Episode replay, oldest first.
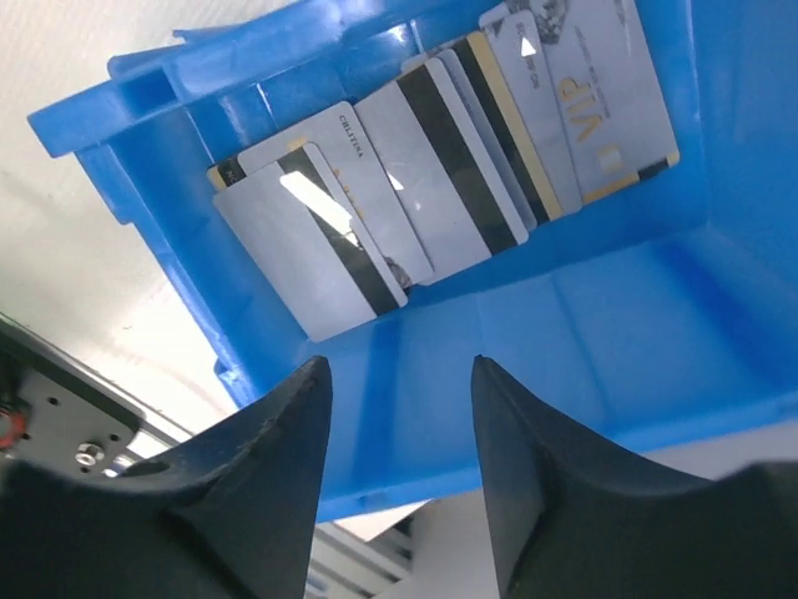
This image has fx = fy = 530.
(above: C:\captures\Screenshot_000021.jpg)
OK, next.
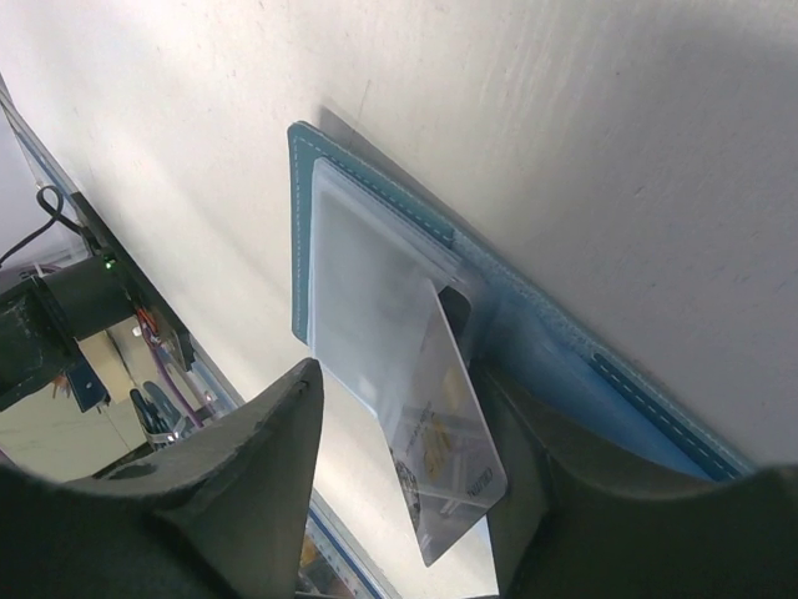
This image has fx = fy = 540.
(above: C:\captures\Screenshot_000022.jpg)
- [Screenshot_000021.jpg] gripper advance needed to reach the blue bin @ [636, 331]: 4 cm
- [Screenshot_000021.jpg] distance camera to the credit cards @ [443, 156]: 23 cm
